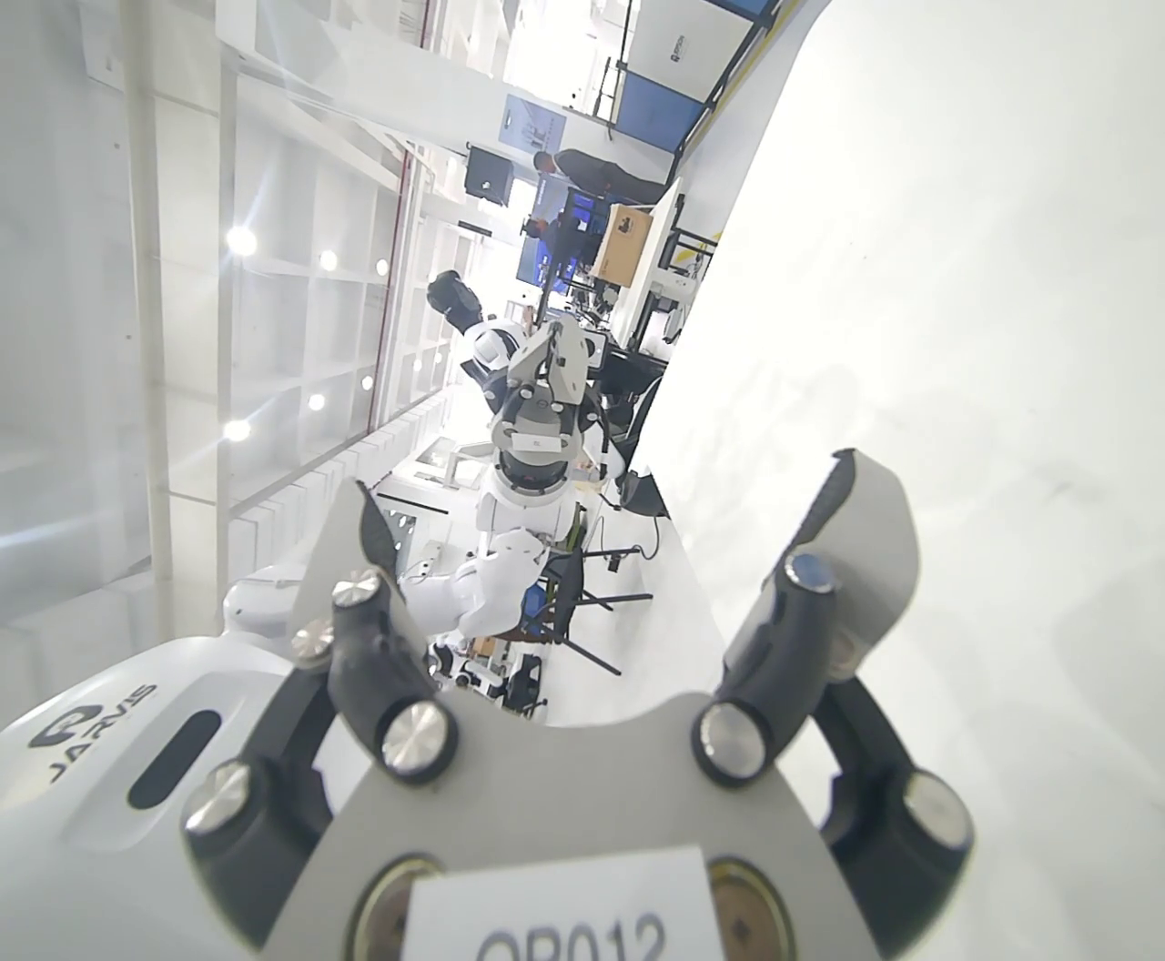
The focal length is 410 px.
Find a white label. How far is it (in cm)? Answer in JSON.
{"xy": [644, 905], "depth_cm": 4.3}
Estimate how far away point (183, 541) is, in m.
3.59
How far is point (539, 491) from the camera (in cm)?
37.5
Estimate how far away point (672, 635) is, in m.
1.92
